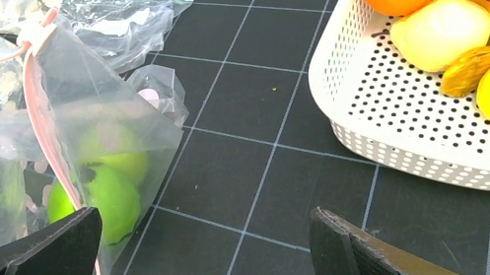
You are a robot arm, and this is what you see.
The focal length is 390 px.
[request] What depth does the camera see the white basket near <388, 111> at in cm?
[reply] 41 centimeters
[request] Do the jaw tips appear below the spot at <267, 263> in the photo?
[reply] no
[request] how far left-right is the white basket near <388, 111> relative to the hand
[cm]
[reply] right by 19 centimeters
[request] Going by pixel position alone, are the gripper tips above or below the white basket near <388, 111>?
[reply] below
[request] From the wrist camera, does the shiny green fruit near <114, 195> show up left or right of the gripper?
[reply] left
